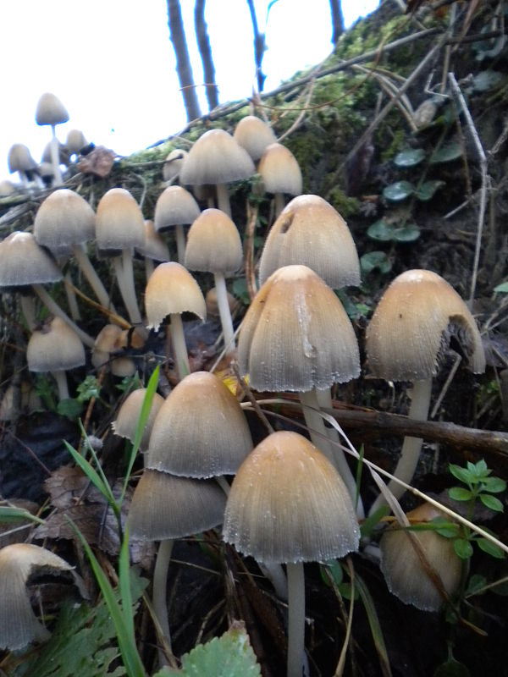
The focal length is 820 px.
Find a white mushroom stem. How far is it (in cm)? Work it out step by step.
Location: (410, 443)
Opposite edges: (371, 514), (428, 378)
Apparent span = sqrt((428 - 371)**2 + (514 - 378)**2) = 147 px
Actual span ~ 4.3 cm
Distance = focal length * actual span / apparent span = 820 * 4.3 / 147 = 24.0 cm
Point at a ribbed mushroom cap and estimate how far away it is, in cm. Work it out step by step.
Location: (289, 503)
Opposite edges: (243, 463), (345, 554)
Apparent span = sqrt((345 - 243)**2 + (554 - 463)**2) = 137 px
Actual span ~ 3.3 cm
Distance = focal length * actual span / apparent span = 820 * 3.3 / 137 = 19.8 cm
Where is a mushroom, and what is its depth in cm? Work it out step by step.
Location: (418, 348)
Opposite edges: (396, 497), (428, 272)
Apparent span = sqrt((428 - 396)**2 + (497 - 272)**2) = 227 px
Actual span ~ 6.1 cm
Distance = focal length * actual span / apparent span = 820 * 6.1 / 227 = 22.0 cm
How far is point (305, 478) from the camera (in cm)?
19.9
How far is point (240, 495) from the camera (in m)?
0.202
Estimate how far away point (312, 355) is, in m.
0.210
